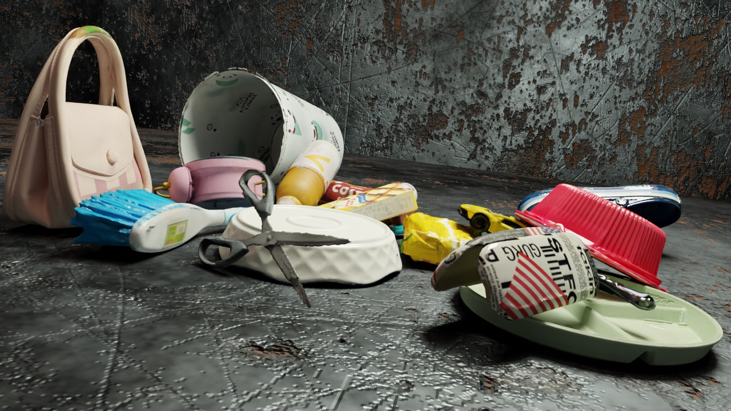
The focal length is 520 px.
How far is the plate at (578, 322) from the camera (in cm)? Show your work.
Edges: (459, 295), (722, 333)
Physical span parallel to the image plane ≈ 25.0 cm
Span in pixels = √((722 − 459)² + (333 − 295)²) = 266 px
Depth = focal length × physical span / span in pixels = 520 × 25.0 / 266 = 48.9 cm
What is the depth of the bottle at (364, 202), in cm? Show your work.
Edges: (322, 206), (410, 184)
Physical span parallel to the image plane ≈ 14.8 cm
Span in pixels = √((410 − 322)² + (206 − 184)²) = 91 px
Depth = focal length × physical span / span in pixels = 520 × 14.8 / 91 = 84.6 cm
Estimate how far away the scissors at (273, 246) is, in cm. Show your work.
Edges: (201, 241), (310, 305)
Physical span parallel to the image plane ≈ 12.1 cm
Span in pixels = √((310 − 201)² + (305 − 241)²) = 126 px
Depth = focal length × physical span / span in pixels = 520 × 12.1 / 126 = 49.9 cm
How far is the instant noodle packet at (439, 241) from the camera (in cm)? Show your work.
Edges: (404, 218), (478, 235)
Physical span parallel to the image plane ≈ 9.5 cm
Span in pixels = √((478 − 404)² + (235 − 218)²) = 76 px
Depth = focal length × physical span / span in pixels = 520 × 9.5 / 76 = 65.0 cm
